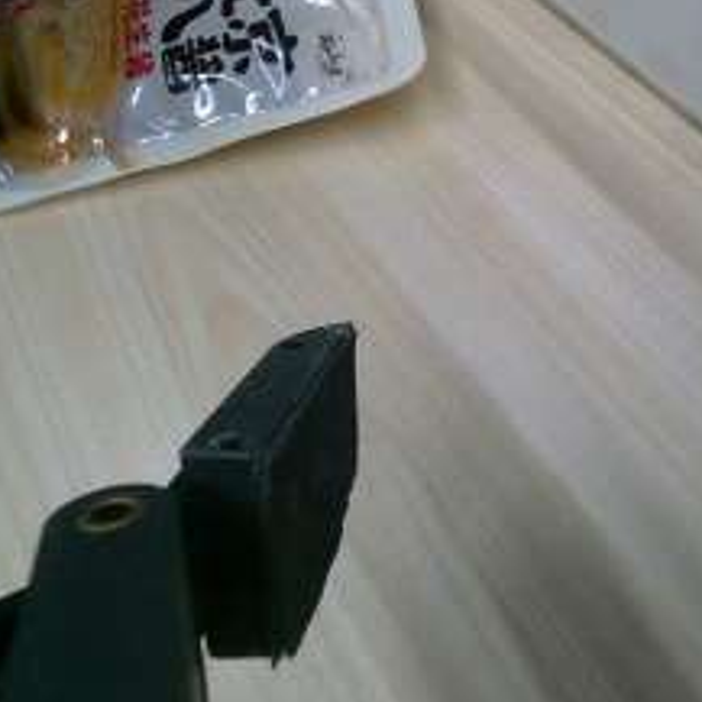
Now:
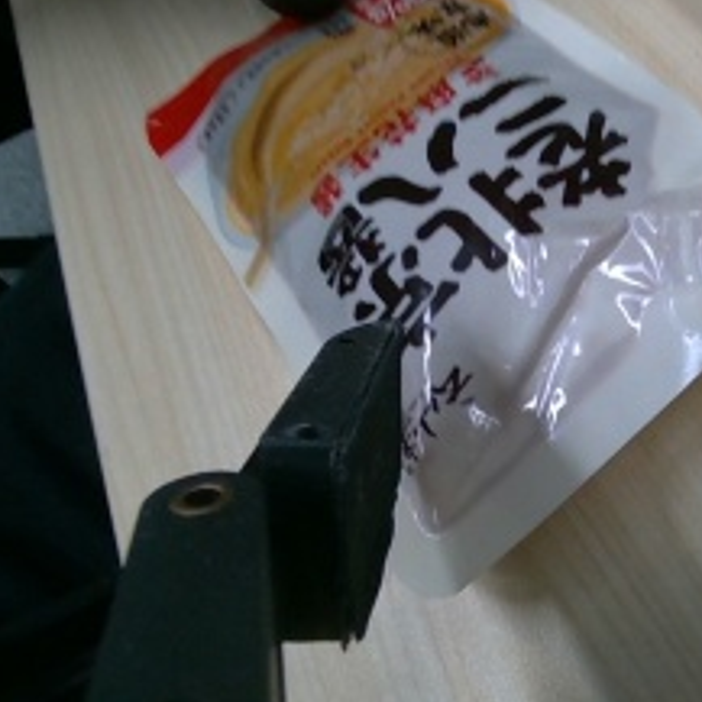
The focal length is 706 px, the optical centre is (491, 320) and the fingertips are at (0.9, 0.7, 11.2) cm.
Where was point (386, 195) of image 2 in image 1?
[184, 24]
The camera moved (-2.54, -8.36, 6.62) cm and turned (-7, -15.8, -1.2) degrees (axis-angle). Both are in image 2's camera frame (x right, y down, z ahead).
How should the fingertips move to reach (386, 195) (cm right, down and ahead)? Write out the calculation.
Match in image 1: (184, 24)
Lens distortion: small
With the camera's turn undone = (184, 24) rotated by (7, 15.8, 1.2) degrees = (392, -60)
Parallax in y = -60 - 195 = -255 px
Pixels from centre = -60 - 320 = -380 px
Depth = (focal length * move down - pixels from centre * move ahead) / parallax = (706 * (-8.36) - (-380) * 6.62) / (-255) = (-5902.16 - (-2515.6)) / (-255) = -3386.56 / (-255) = 13.3 cm
Right of the camera = (x - centre x) * depth / focal length = (386 - 491) * 13.3 / 706 = -2.0 cm
Down from the camera = (y - centre y) * depth / focal length = (195 - 320) * 13.3 / 706 = -2.4 cm
From the fingertips = (right, down, depth) - fingertips = (-2.0, -2.4, 13.3) - (0.9, 0.7, 11.2) = (-2.9, -3.1, 2.1) cm
Would the fingertips close on that exact spot? no
